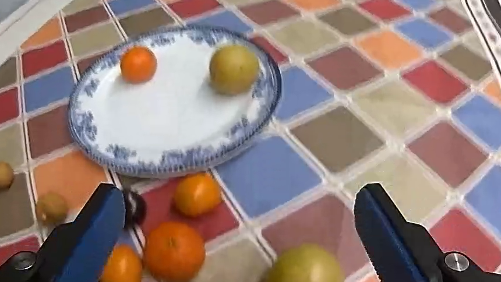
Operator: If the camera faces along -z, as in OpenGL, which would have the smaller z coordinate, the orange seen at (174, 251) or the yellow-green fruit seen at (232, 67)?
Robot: The yellow-green fruit.
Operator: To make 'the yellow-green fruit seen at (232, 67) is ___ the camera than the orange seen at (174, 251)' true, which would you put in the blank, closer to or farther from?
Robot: Farther from.
